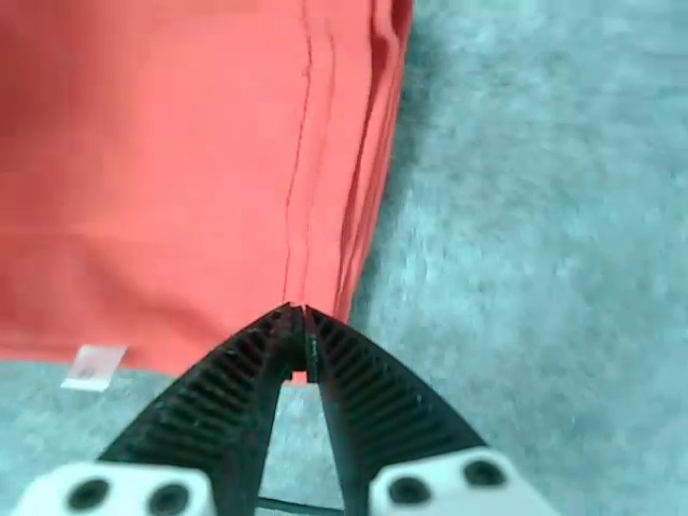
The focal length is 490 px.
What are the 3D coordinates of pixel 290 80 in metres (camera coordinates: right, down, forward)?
(-0.014, -0.053, 0.152)

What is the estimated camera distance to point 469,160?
161 mm

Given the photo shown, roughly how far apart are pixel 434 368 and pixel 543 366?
1.68 inches

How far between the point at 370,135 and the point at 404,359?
92 millimetres

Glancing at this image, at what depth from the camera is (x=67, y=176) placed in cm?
16.8

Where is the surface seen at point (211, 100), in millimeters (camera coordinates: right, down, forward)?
(-40, -48, 156)

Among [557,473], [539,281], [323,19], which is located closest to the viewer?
[323,19]

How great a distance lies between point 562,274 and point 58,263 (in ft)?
0.597

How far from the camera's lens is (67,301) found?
180mm

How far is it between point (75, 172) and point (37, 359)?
7.5cm

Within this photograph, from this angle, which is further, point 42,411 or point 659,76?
point 42,411

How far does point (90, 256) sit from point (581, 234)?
174 mm

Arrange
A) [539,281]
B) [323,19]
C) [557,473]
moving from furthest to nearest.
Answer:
[557,473] > [539,281] > [323,19]

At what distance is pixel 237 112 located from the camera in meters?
0.157

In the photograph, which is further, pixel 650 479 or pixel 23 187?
pixel 650 479

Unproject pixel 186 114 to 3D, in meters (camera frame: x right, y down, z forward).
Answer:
(-0.049, -0.044, 0.159)

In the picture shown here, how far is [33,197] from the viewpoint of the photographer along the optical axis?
169 millimetres

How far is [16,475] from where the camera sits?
0.225 metres

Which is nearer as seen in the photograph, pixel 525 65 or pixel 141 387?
pixel 525 65

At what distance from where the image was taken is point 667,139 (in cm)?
15.6

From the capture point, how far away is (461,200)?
0.166 meters

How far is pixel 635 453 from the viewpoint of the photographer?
8.34 inches

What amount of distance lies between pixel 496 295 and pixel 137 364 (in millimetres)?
138
